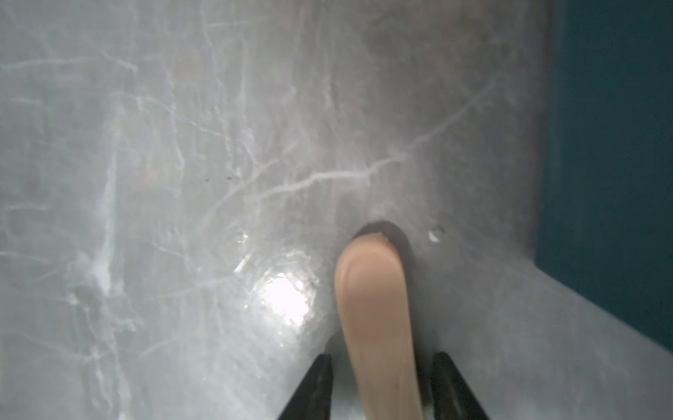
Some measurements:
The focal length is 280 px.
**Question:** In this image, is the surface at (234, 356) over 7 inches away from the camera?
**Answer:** no

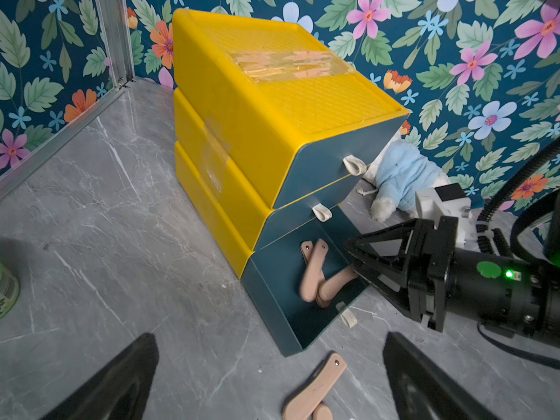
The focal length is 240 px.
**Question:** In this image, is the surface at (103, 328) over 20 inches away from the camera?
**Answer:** no

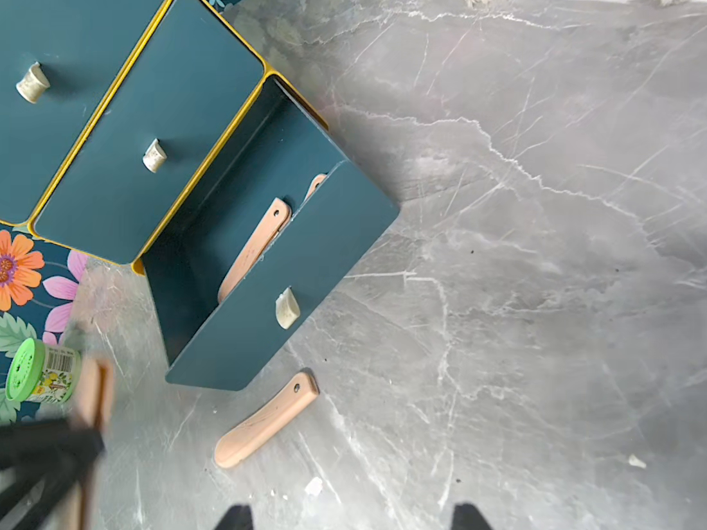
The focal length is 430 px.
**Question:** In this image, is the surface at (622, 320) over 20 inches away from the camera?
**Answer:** no

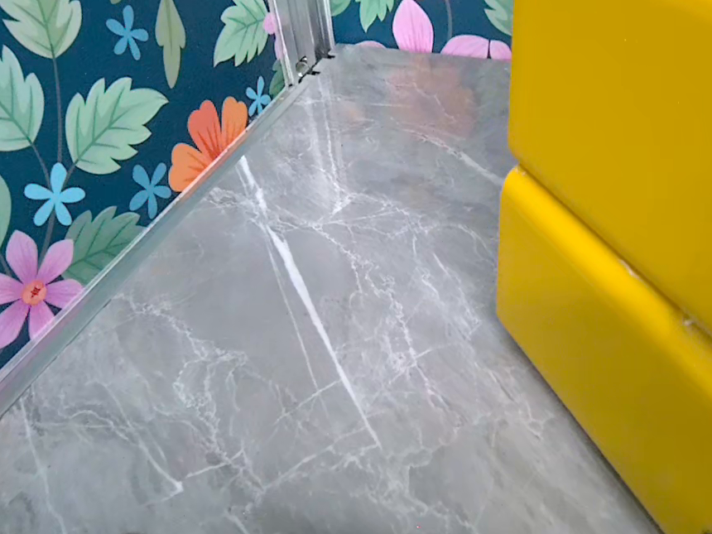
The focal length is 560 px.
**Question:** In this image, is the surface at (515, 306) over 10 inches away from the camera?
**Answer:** no

